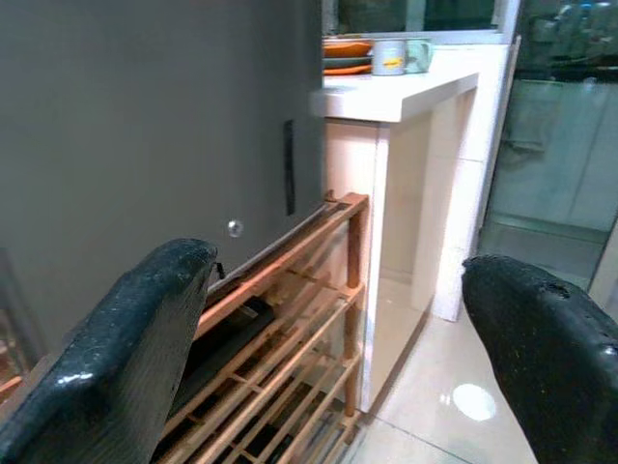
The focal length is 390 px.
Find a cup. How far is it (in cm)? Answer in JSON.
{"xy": [389, 52], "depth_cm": 91.2}
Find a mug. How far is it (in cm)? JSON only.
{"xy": [419, 48], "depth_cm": 91.6}
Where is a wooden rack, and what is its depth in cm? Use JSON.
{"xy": [210, 429], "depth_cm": 46.1}
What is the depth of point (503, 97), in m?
1.016
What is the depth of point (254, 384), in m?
0.522
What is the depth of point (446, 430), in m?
0.905
